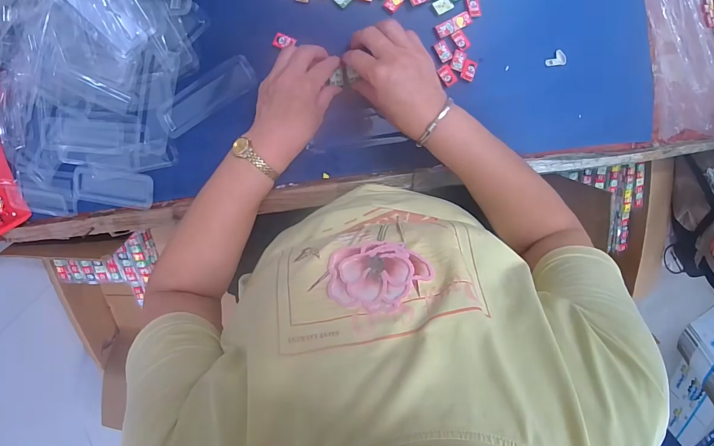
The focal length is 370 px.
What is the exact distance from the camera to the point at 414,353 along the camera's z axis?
215mm

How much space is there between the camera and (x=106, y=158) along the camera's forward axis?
417 mm

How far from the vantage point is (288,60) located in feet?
1.211

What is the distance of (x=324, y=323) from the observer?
0.809 feet

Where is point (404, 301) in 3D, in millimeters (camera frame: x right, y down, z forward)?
(33, 53, 248)

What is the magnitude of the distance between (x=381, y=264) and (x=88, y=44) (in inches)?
17.10

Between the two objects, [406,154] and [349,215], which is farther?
[406,154]

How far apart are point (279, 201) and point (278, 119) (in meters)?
0.125

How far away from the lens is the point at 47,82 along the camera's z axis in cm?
36.6

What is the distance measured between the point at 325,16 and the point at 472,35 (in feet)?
0.612

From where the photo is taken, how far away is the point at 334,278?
0.901 feet

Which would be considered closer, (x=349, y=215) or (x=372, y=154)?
(x=349, y=215)

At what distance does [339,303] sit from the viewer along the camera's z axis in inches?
10.14

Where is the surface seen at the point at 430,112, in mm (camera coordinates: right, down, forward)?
(76, -111, 361)

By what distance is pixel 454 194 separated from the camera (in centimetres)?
47.3

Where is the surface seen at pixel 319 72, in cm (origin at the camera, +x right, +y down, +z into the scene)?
(-3.7, -15.6, 36.4)

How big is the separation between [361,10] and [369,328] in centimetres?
35.7

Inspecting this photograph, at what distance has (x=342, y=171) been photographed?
47.1cm

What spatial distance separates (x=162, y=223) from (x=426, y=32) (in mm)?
429

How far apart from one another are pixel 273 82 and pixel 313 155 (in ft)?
0.394
